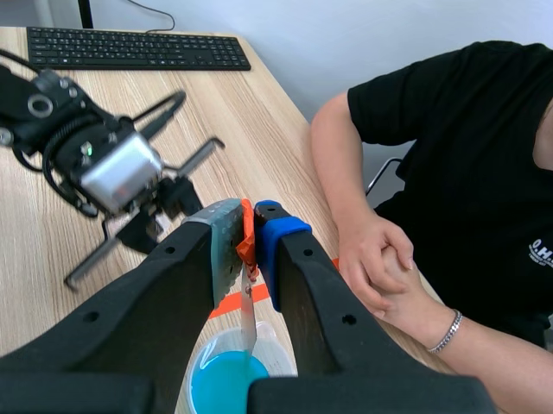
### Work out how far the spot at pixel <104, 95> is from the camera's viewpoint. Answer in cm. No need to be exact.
Approximately 59 centimetres.

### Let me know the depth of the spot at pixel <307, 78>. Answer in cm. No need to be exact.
Approximately 89 centimetres.

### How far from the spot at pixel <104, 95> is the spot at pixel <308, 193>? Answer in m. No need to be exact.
Approximately 0.40 metres.

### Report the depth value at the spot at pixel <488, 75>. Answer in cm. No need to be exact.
Approximately 49 centimetres.

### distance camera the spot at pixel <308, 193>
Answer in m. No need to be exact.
Approximately 0.57 metres.

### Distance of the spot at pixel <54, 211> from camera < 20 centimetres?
No.

